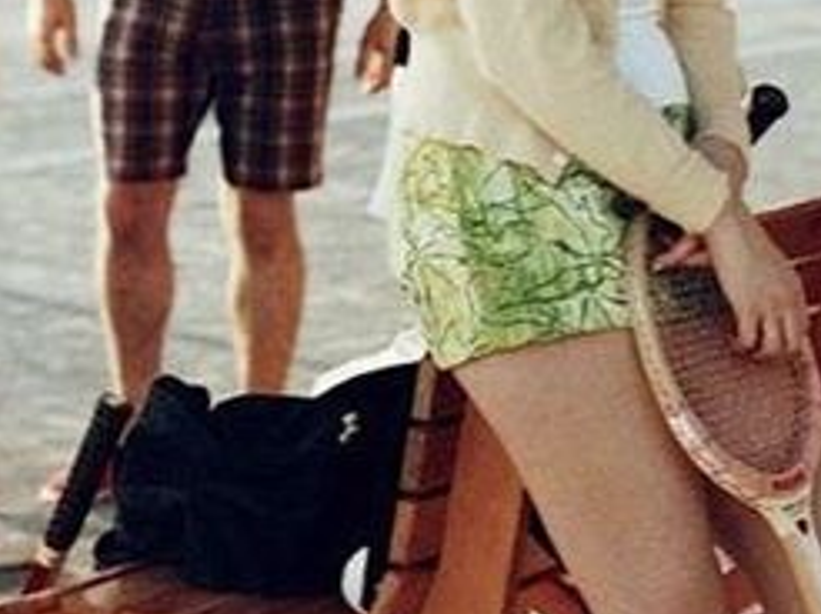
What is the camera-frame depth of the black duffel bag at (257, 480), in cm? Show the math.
Edge pixels: (112, 480), (400, 480)
Real size across the line of sight ≈ 29.9 cm
Size in pixels = 400 - 112 = 288 px
Focal length ≈ 3890 px
Distance from the camera = focal length × real size / size in pixels = 3890 × 29.9 / 288 = 403.9 cm
